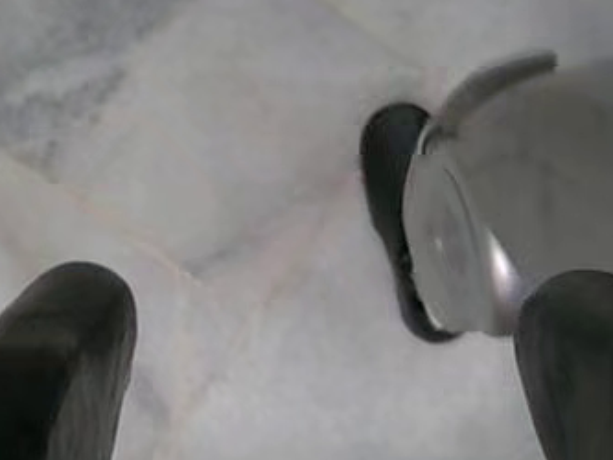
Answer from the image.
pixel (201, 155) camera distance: 58.4cm
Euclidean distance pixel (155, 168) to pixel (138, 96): 5.8cm
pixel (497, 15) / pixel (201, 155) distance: 25.0cm
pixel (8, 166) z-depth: 59.0cm
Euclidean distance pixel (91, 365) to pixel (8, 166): 56.3cm
